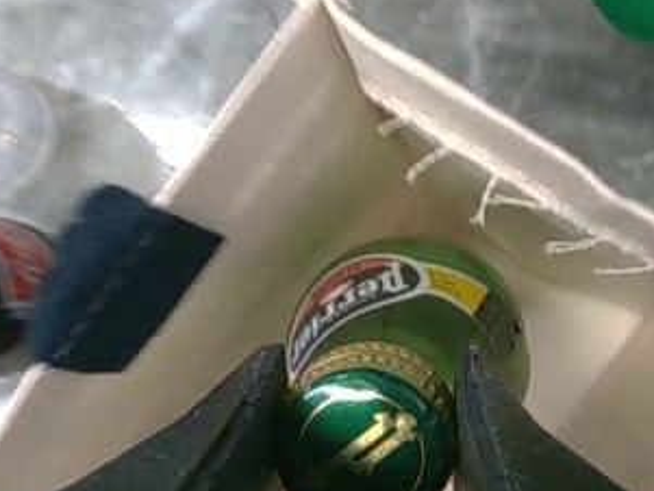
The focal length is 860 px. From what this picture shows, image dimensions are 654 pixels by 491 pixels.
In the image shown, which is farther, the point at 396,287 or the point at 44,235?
the point at 44,235

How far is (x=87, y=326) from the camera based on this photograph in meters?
0.16

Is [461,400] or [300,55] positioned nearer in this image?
[461,400]

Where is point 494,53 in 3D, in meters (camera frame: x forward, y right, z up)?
(0.406, 0.080, 0.092)

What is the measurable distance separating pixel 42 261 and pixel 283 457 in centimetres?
24.0

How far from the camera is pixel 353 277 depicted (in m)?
0.17

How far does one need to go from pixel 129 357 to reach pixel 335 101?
0.219 ft

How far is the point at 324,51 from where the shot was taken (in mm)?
165

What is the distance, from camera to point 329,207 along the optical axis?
0.21 meters

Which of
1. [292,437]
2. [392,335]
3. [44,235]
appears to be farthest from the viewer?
[44,235]

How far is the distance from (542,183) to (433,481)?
9.3 centimetres

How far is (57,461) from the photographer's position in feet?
0.60

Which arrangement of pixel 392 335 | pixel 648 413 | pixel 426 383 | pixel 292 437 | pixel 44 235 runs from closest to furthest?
pixel 292 437, pixel 426 383, pixel 392 335, pixel 648 413, pixel 44 235

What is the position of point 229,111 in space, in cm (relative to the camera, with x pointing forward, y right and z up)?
(15.8, -1.7, 2.4)

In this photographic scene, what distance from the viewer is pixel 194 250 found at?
0.567 ft

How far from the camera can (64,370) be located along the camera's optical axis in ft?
0.55

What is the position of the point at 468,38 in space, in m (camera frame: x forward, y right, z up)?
(0.408, 0.068, 0.099)

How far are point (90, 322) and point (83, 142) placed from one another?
11.62 inches

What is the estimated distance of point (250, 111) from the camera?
0.527 feet

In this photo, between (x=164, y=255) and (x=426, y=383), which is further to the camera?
(x=164, y=255)

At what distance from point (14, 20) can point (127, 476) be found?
40.6cm

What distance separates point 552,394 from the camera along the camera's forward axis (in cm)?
39.3

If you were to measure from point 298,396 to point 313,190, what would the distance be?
0.09m
